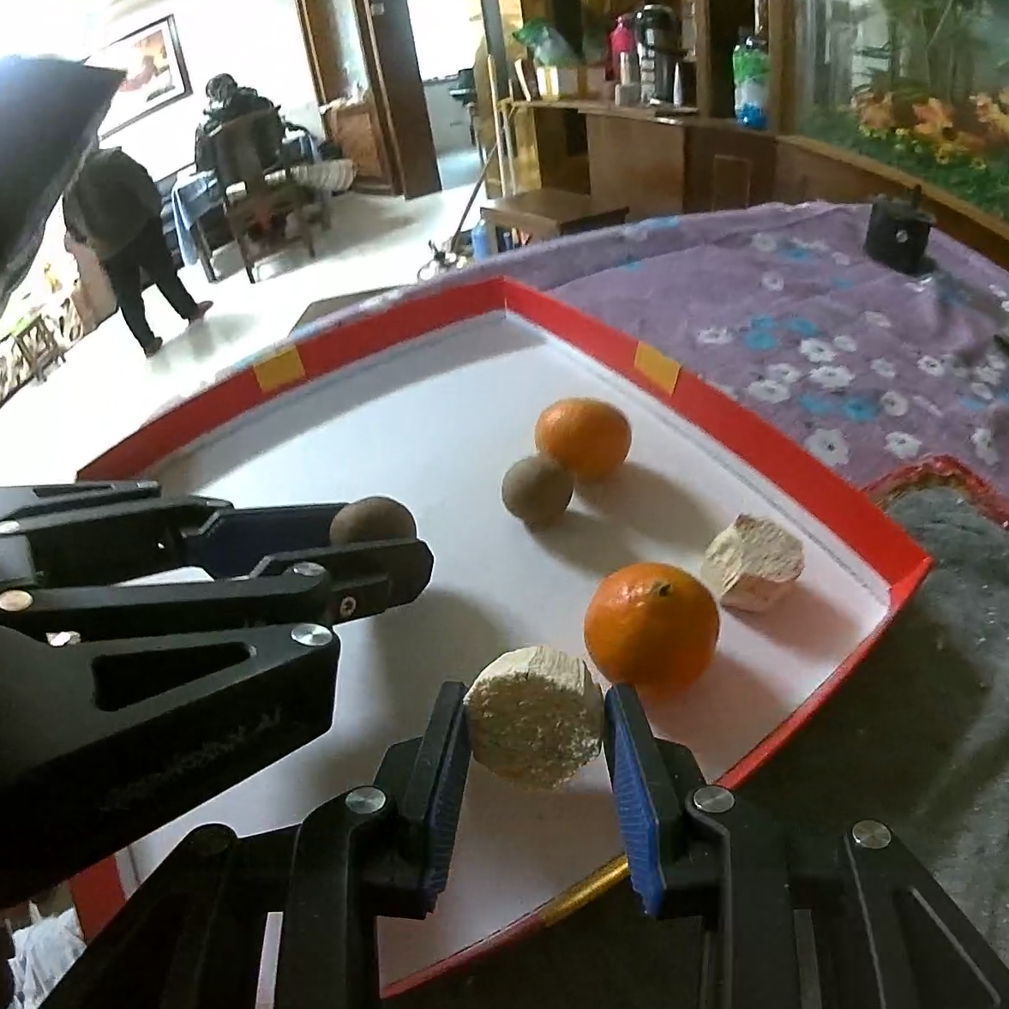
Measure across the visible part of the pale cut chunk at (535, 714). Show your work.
Physical span ≈ 3.1 cm
Endpoints: (525, 648), (547, 788)
Apparent span = sqrt((547 - 525)^2 + (788 - 648)^2) = 142 px
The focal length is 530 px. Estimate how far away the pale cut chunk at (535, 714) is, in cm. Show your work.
Distance from the camera = focal length * physical span / apparent span = 530 * 3.1 / 142 = 11.6 cm
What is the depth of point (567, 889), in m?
0.109
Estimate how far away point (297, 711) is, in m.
0.075
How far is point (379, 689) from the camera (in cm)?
14.4
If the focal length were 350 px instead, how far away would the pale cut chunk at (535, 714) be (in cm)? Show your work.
Distance from the camera = focal length * physical span / apparent span = 350 * 3.1 / 142 = 7.6 cm
